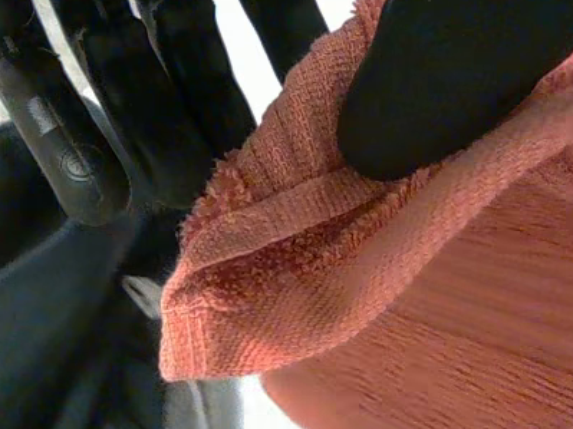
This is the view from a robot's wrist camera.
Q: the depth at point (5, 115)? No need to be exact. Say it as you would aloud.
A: Fifty-seven centimetres.
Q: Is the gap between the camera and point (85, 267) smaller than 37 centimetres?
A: Yep.
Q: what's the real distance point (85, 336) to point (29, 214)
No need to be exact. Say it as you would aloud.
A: Four centimetres.
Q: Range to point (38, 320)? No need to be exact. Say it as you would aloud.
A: Seventeen centimetres.
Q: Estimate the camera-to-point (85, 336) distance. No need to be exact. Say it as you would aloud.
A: Eighteen centimetres.
